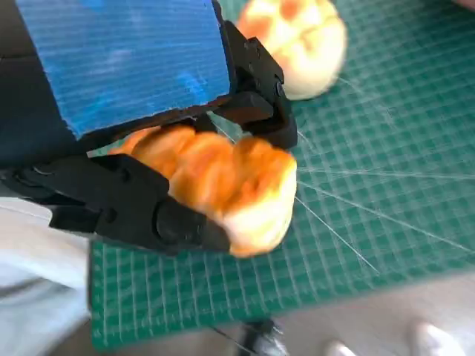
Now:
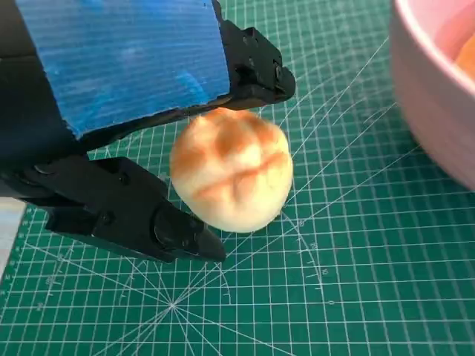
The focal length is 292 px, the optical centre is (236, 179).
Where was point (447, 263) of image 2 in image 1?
out of view
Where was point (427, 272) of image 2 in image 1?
out of view
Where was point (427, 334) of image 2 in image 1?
out of view
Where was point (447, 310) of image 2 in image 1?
out of view
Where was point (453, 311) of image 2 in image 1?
out of view
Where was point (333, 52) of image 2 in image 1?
out of view
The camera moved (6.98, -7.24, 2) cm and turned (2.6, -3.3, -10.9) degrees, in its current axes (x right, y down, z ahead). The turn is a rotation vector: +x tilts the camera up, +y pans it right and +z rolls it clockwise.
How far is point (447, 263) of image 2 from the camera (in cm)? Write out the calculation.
Same point in image 1: out of view, so can't triangulate
Depth by eye ≈ 15.9 cm
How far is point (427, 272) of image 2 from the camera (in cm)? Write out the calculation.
Same point in image 1: out of view, so can't triangulate
Depth by eye ≈ 15.9 cm
